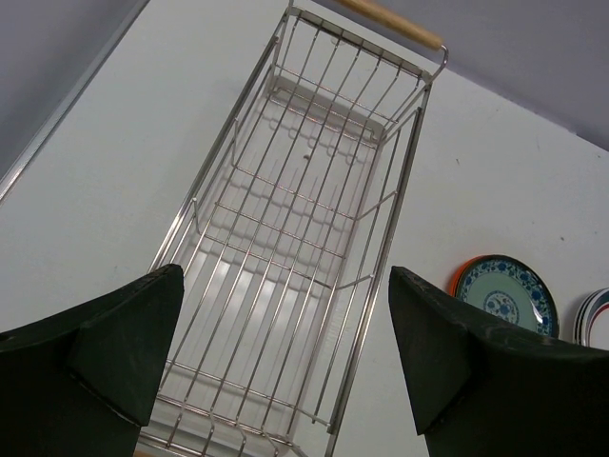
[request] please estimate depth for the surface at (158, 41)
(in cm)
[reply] 50.3 centimeters.
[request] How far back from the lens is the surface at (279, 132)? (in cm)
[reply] 49.3 centimeters.
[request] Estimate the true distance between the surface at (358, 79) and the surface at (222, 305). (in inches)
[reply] 15.3 inches.
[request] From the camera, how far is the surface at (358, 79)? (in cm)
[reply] 56.4 centimeters.
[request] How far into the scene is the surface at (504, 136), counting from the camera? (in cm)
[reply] 60.6 centimeters.
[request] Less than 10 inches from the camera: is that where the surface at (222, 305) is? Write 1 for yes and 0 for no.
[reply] 0
